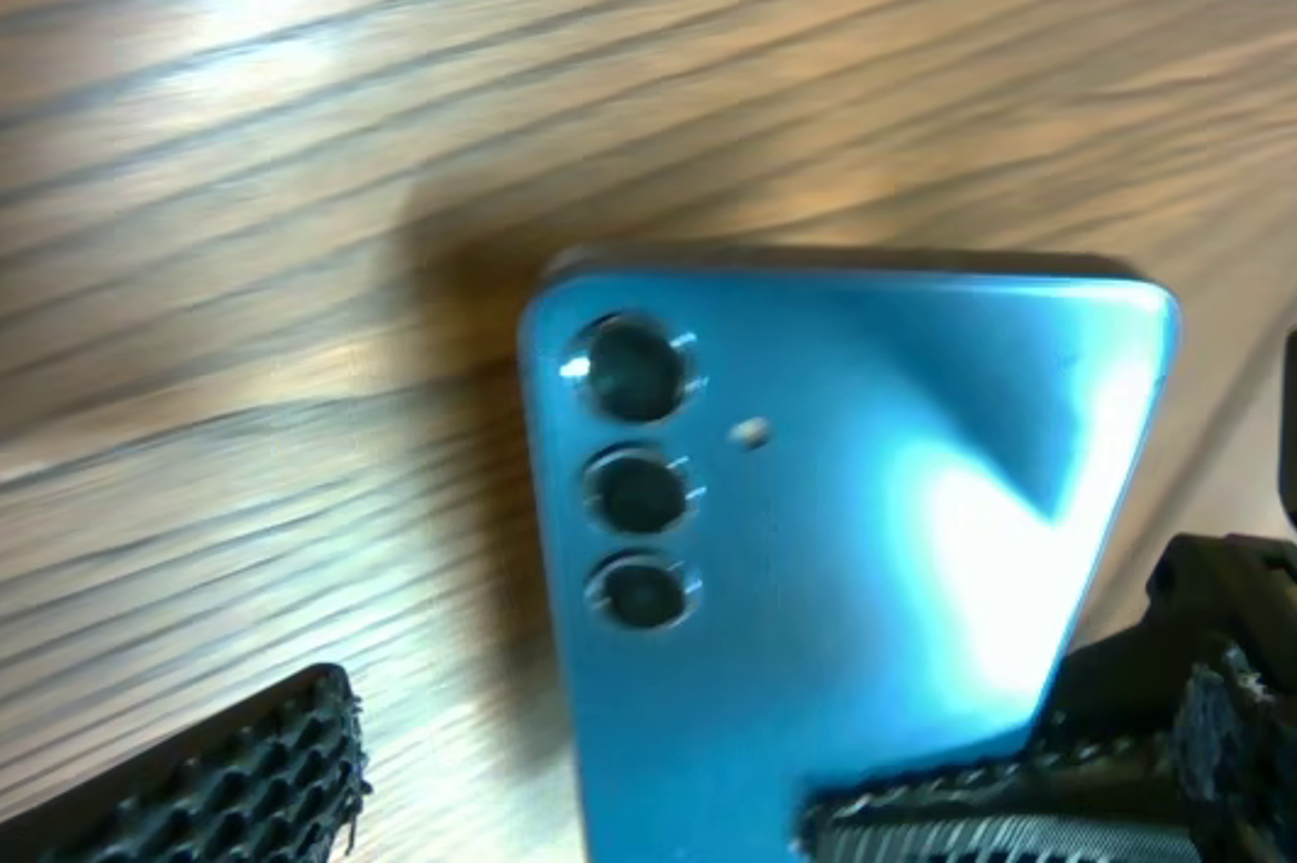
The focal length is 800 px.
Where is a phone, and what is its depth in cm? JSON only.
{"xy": [839, 422], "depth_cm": 9.6}
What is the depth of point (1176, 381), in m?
0.316
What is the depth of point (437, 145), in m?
0.111
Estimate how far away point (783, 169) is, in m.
0.151
